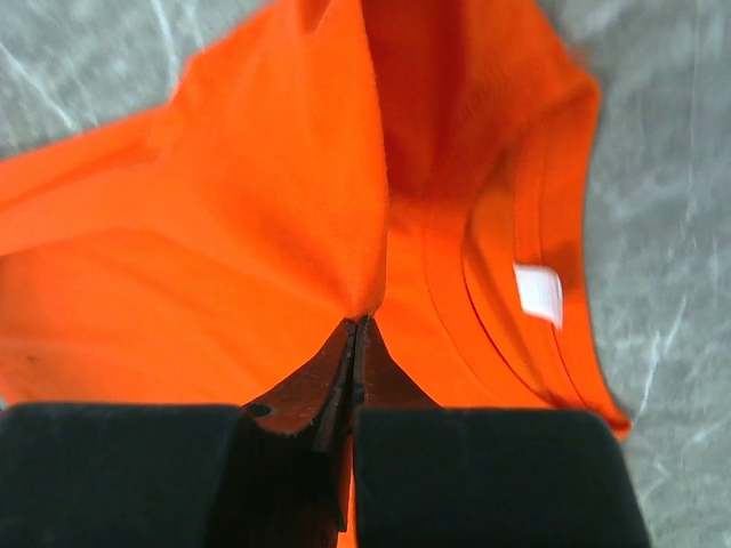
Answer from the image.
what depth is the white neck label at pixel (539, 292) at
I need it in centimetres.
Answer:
That's 22.0 cm.
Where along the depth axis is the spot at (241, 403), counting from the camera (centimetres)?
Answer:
35.0 cm.
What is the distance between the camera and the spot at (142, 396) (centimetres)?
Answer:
About 39.9 cm.
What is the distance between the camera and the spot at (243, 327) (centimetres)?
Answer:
The depth is 31.1 cm.
